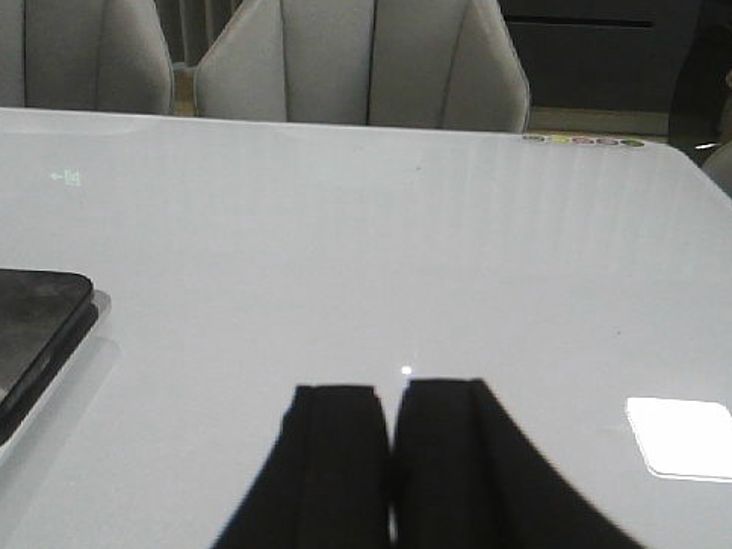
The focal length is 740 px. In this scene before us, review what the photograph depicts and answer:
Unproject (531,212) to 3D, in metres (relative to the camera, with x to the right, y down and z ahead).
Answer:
(0.151, -0.056, 0.674)

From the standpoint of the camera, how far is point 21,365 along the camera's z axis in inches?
14.79

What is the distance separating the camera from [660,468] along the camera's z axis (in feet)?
1.28

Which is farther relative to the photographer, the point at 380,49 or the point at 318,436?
the point at 380,49

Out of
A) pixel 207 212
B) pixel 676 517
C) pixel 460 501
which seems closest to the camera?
pixel 460 501

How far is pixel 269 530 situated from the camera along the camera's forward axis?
0.08 metres

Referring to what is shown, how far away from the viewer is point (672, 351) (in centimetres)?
48.5

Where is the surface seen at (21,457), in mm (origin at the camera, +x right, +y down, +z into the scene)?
(-167, 89, 373)

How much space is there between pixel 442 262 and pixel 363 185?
0.548 feet

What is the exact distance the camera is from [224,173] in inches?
28.71

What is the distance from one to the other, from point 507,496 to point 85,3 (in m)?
1.20

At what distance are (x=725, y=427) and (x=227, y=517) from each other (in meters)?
0.27

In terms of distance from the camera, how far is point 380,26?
3.743 ft

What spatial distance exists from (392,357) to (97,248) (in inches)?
10.21

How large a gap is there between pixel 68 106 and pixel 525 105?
69.7cm

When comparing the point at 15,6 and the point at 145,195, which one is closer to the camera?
the point at 145,195

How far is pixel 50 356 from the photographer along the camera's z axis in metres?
0.39

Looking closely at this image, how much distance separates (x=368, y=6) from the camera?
1.14 metres

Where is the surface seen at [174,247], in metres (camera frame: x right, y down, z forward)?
(-0.149, -0.021, 0.582)

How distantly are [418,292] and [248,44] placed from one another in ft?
2.27

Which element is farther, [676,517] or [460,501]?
[676,517]

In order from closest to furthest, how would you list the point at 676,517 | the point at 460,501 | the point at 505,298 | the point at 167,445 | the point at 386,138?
the point at 460,501 < the point at 676,517 < the point at 167,445 < the point at 505,298 < the point at 386,138

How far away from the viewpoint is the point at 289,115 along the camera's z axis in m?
1.16
